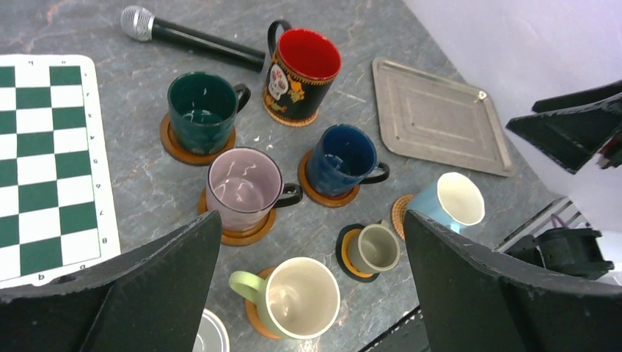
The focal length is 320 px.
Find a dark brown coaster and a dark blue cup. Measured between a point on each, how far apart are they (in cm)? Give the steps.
Dark brown coaster: pixel (245, 237), depth ≈ 43.2 cm
Dark blue cup: pixel (333, 180), depth ≈ 45.8 cm
Offset in the image plane ≈ 14.4 cm
Depth offset = 45.8 - 43.2 = 2.6 cm
Straight-line distance = √(offset in the image plane² + depth offset²) = √(14.4² + 2.6²) = 14.6 cm
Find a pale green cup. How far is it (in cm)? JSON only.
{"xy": [294, 297], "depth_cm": 41.6}
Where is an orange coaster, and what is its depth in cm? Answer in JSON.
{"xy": [182, 155], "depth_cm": 45.4}
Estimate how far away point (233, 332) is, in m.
0.39
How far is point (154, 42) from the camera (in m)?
0.54
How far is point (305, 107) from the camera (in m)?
0.52
